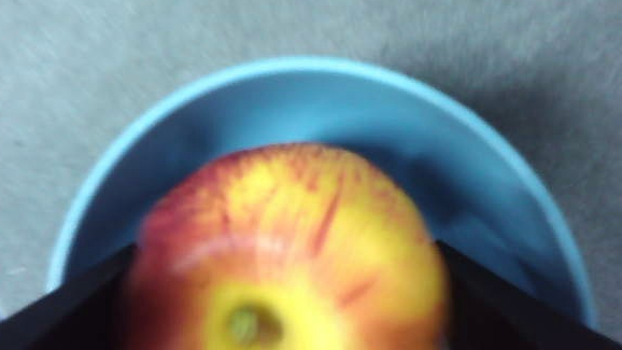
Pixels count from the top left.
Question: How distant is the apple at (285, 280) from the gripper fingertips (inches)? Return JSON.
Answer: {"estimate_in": 1.5}

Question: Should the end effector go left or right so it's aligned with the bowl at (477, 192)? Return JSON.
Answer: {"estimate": "right"}

